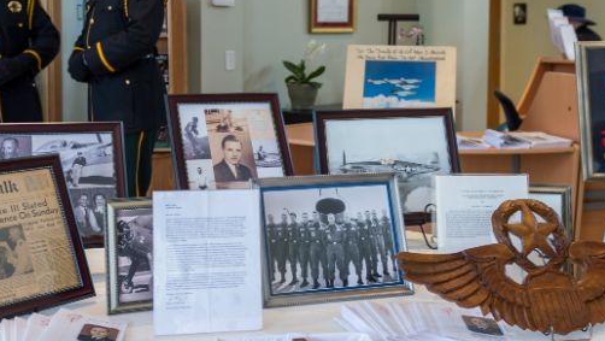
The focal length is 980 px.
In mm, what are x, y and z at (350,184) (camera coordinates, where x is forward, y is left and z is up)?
(1924, -93, -29)

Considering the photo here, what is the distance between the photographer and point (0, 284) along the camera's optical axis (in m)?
1.72

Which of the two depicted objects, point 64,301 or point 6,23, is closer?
point 64,301

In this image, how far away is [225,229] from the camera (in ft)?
5.54

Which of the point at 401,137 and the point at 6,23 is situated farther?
the point at 6,23

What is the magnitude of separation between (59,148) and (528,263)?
1052mm

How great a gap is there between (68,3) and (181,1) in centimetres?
94

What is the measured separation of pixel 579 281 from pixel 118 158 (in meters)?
1.04

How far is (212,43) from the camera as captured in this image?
6077 mm

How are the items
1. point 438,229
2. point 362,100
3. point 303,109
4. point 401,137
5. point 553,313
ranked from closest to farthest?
point 553,313 → point 438,229 → point 401,137 → point 362,100 → point 303,109

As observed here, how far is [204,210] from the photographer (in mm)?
1677

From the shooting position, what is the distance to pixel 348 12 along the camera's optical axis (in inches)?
294

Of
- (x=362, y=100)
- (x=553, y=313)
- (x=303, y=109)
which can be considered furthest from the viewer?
(x=303, y=109)

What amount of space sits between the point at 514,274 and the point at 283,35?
5.26 meters

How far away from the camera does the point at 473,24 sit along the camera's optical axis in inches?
302

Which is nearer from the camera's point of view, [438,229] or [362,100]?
[438,229]

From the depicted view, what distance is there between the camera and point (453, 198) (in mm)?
1990

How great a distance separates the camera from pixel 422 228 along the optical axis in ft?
8.00

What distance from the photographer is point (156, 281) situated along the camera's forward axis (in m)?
1.65

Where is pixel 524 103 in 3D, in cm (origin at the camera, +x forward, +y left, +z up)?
(504, -113, 34)

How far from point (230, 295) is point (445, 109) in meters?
1.02

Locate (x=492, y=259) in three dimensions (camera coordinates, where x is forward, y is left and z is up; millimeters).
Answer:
(1679, -325, -153)

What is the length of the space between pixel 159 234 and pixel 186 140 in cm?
69
